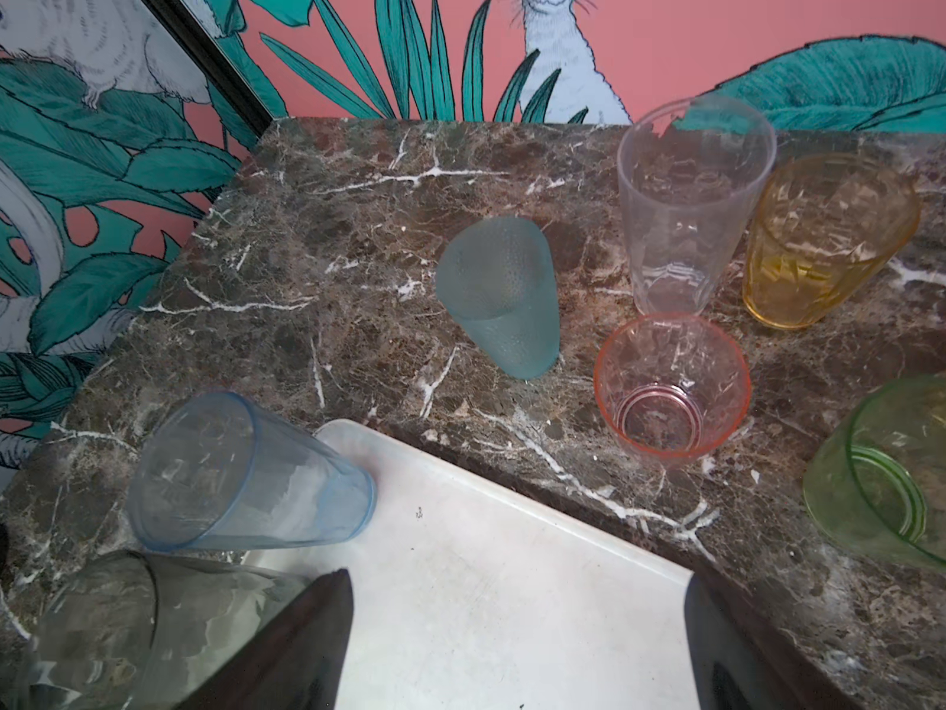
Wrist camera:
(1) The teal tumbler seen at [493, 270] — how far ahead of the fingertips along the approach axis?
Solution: 19.8 cm
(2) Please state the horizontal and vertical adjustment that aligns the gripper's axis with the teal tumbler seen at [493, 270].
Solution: 1.0 cm to the left, then 2.3 cm up
